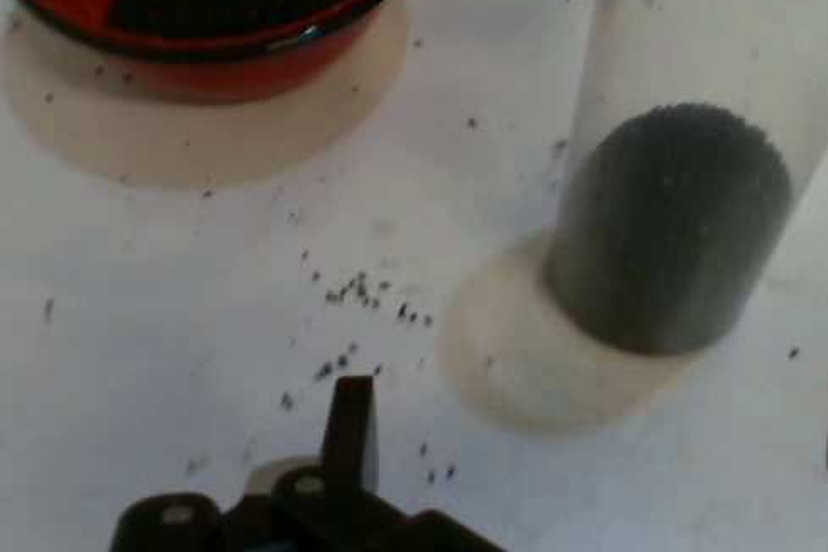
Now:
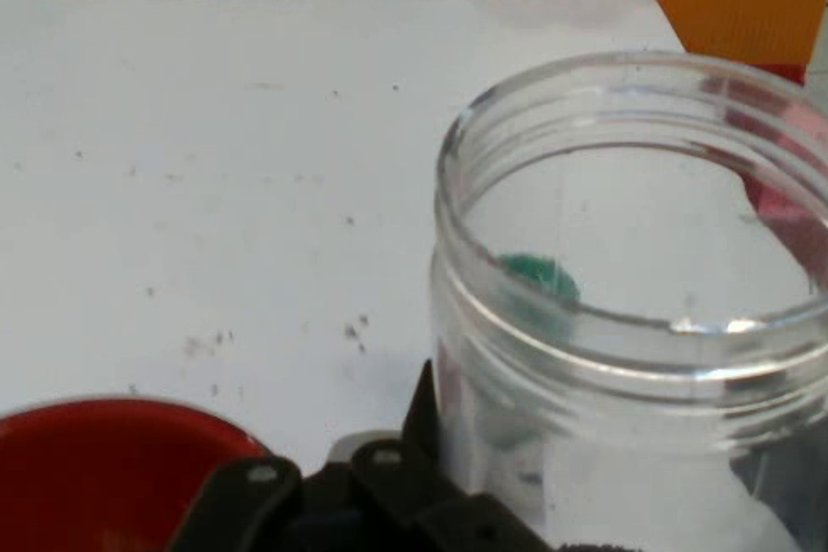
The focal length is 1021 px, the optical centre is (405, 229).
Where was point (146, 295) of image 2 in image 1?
out of view
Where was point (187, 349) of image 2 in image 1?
out of view
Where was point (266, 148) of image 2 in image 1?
out of view
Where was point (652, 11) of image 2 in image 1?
out of view
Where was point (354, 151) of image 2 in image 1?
out of view
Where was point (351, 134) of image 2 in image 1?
out of view
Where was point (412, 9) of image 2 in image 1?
out of view
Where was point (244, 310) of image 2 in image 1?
out of view
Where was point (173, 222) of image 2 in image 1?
out of view
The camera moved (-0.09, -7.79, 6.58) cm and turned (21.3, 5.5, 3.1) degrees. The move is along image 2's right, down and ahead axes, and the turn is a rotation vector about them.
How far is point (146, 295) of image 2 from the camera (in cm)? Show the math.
In image 1: out of view, so can't triangulate
Depth by eye ≈ 50.9 cm
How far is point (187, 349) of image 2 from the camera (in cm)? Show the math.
In image 1: out of view, so can't triangulate
Depth by eye ≈ 47.7 cm
